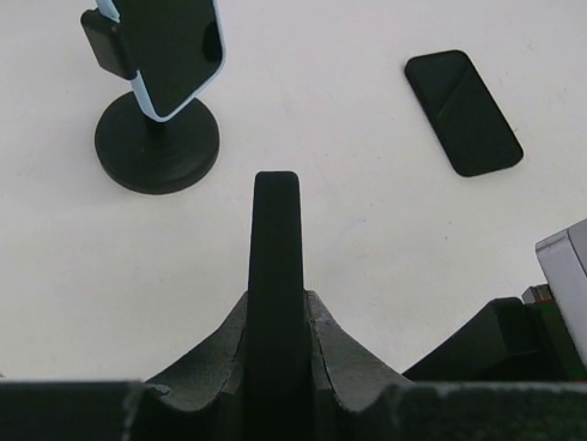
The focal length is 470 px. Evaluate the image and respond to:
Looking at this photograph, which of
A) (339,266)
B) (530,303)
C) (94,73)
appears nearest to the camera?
(530,303)

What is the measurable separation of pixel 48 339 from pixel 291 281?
1.063ft

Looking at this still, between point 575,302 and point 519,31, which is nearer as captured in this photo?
point 575,302

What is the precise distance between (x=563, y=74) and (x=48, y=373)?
1.988 ft

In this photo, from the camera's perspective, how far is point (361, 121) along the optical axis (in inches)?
19.02

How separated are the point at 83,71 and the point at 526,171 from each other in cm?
45.6

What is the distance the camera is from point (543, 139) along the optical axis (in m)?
0.502

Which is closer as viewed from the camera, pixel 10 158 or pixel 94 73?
pixel 10 158

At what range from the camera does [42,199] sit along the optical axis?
0.402 meters

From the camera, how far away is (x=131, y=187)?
0.412 m

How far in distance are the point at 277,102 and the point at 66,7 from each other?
0.819 ft

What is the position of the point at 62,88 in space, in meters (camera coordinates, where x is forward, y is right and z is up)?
(0.457, -0.224, 0.128)

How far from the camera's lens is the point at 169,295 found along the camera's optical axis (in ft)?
1.242

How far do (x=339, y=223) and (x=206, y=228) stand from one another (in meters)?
0.119

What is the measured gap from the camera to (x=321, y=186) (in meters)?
0.443

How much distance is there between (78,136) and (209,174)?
4.99 inches

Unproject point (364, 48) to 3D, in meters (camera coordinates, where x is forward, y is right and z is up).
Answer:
(0.530, 0.079, 0.189)

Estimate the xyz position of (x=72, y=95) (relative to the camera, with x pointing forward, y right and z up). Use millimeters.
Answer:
(454, -213, 120)

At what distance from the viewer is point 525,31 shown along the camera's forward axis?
1.888ft

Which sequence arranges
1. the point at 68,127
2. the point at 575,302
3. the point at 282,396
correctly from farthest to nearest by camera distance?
the point at 68,127 → the point at 575,302 → the point at 282,396

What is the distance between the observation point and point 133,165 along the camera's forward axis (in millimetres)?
411

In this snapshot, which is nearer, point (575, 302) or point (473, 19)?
point (575, 302)

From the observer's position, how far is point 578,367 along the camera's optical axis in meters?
0.143
